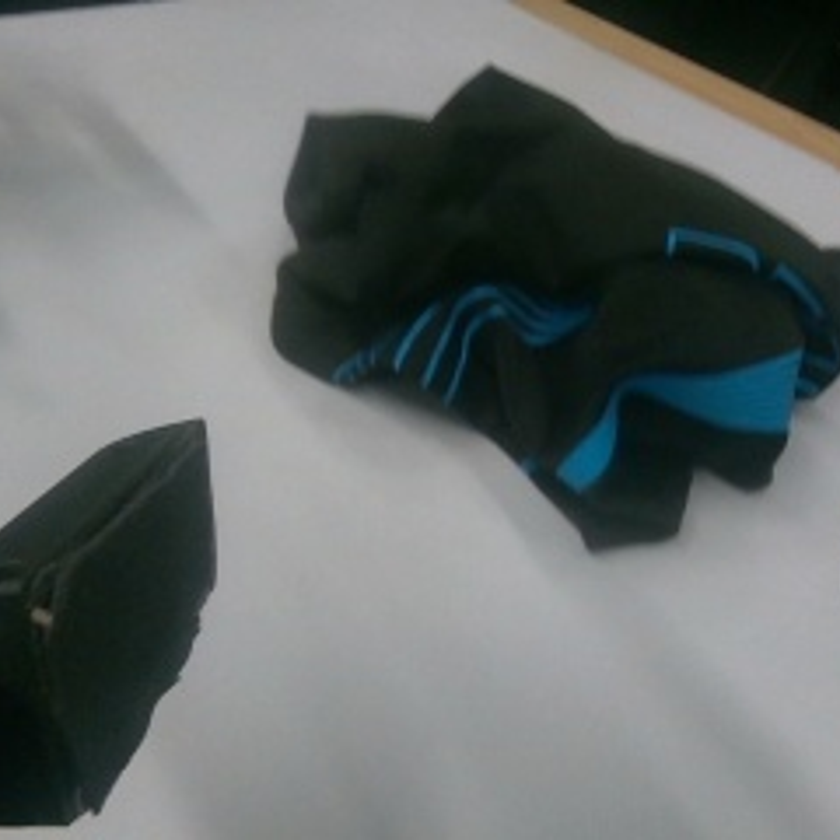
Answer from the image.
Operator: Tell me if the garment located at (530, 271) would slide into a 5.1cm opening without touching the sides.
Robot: No
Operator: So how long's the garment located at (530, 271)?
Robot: 19.7cm
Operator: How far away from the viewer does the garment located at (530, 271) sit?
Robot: 24.8cm
